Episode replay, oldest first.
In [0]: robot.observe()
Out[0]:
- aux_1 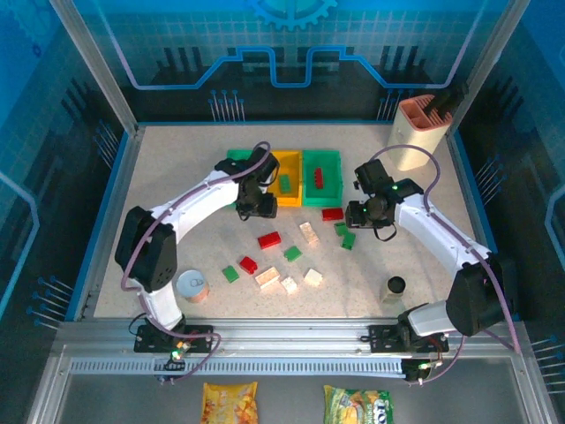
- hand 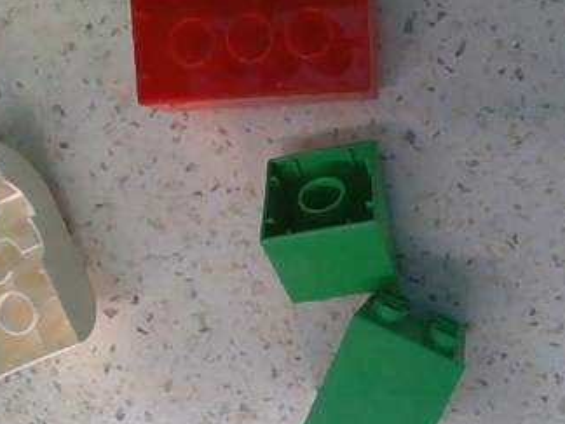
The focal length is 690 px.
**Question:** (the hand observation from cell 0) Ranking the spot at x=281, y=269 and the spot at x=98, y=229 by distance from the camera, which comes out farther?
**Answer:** the spot at x=98, y=229

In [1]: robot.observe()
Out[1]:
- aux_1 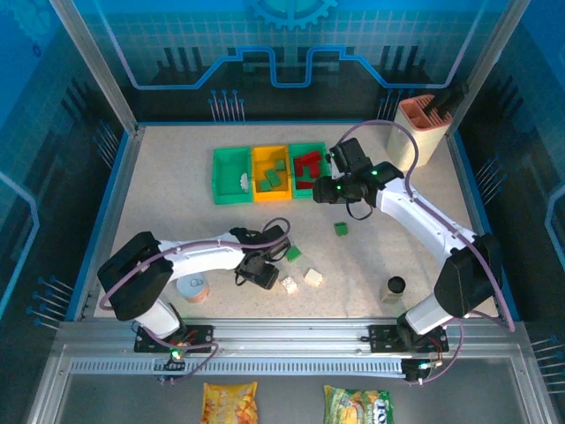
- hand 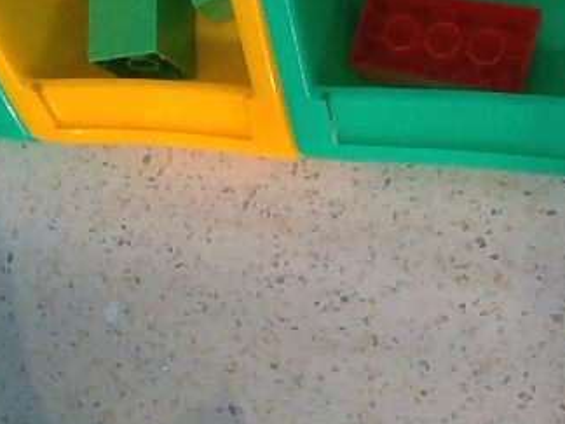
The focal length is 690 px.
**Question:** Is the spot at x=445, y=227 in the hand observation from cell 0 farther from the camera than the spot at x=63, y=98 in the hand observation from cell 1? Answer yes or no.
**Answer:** no

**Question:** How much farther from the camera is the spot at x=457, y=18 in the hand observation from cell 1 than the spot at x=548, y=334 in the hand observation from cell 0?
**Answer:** 0.056 meters

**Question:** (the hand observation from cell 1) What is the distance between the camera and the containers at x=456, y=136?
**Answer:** approx. 0.226 meters

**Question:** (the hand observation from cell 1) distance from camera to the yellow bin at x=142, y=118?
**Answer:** approx. 0.277 meters

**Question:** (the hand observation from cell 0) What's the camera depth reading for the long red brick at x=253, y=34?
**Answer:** approx. 0.187 meters

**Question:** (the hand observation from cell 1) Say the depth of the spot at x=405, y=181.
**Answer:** approx. 0.271 meters

